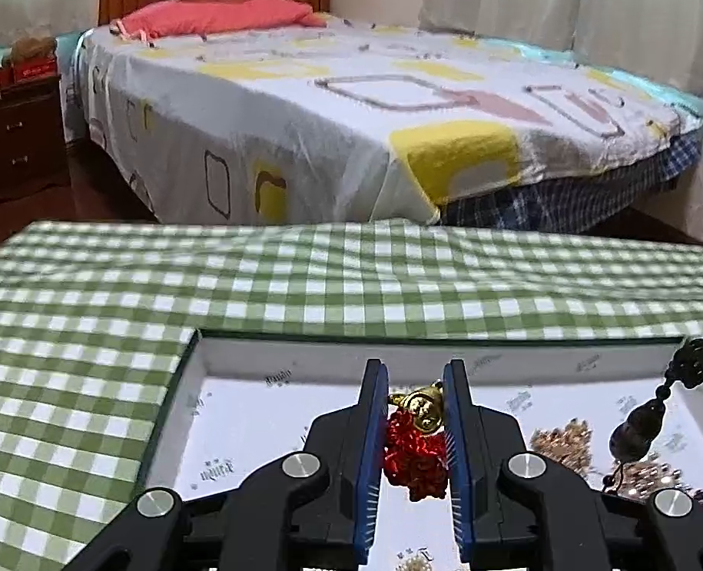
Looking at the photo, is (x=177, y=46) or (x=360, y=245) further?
(x=177, y=46)

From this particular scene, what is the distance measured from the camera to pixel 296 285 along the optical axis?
37.0cm

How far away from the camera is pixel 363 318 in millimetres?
344

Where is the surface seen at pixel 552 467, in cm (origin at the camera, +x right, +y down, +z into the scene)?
(3.5, 3.3, 7.5)

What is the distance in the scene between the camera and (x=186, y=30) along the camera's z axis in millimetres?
1646

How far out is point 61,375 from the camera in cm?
27.7

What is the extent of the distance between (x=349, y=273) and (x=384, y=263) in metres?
0.05

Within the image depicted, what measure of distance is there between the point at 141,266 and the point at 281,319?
0.14 m

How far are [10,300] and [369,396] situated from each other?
382 millimetres

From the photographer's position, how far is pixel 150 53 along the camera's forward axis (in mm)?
1206

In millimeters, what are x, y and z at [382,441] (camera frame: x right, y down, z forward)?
(6, 33, 98)

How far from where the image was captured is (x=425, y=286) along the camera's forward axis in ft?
1.21

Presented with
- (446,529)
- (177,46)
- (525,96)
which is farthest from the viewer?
(177,46)

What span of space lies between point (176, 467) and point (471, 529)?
0.20m

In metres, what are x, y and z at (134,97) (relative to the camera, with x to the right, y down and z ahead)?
(-0.590, -0.477, 1.089)

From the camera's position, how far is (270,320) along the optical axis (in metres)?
0.34

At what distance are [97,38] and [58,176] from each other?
0.61m

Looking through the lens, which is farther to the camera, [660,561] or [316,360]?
[316,360]

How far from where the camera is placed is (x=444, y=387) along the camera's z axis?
11.1 centimetres

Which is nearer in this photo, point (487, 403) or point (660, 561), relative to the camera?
point (660, 561)

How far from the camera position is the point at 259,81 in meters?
0.71

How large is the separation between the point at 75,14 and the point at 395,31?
150.2cm

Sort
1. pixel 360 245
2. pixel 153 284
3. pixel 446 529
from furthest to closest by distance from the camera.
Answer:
1. pixel 360 245
2. pixel 153 284
3. pixel 446 529
